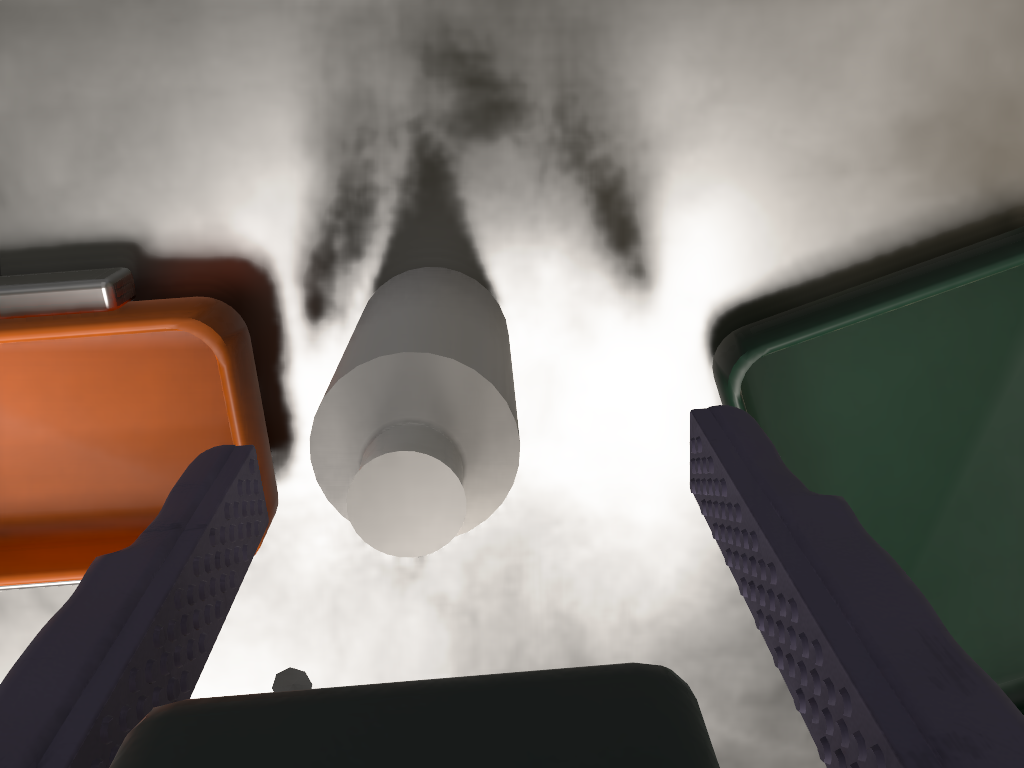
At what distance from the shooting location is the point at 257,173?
7.91 inches

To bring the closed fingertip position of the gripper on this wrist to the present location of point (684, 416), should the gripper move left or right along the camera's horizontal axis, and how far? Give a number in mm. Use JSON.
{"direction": "right", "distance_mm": 51}

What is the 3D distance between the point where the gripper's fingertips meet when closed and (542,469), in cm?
6.3

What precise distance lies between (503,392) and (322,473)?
0.034 m

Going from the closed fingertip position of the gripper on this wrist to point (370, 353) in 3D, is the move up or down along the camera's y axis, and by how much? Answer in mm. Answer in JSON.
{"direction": "up", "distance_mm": 21}

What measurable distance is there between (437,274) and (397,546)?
0.079 meters

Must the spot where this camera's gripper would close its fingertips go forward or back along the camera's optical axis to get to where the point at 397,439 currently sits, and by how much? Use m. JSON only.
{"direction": "back", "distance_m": 0.032}

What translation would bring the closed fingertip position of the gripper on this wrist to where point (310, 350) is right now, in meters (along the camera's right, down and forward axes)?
(-0.043, -0.024, 0.048)

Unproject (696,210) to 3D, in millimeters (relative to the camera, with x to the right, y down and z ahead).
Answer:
(43, -41, 207)

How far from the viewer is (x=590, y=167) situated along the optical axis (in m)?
0.203

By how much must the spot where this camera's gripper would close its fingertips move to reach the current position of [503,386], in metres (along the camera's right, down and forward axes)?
(0.005, -0.015, -0.014)

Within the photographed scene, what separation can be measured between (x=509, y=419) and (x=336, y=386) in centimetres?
2.9

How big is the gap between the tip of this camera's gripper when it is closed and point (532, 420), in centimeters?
5.8

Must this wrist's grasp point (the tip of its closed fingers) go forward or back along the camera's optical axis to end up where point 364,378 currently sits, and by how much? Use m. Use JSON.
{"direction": "back", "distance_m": 0.023}

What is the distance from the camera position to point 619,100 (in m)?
0.198

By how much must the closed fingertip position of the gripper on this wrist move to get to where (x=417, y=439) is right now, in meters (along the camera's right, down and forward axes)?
(-0.008, -0.007, -0.032)

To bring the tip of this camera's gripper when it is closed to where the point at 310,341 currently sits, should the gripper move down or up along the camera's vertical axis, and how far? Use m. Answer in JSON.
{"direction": "up", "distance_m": 0.026}

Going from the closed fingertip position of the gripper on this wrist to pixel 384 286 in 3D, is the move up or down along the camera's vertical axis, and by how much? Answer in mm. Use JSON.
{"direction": "up", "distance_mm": 38}

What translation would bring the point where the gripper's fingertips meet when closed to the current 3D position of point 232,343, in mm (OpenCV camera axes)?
(-53, -24, 19)

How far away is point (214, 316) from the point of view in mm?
187
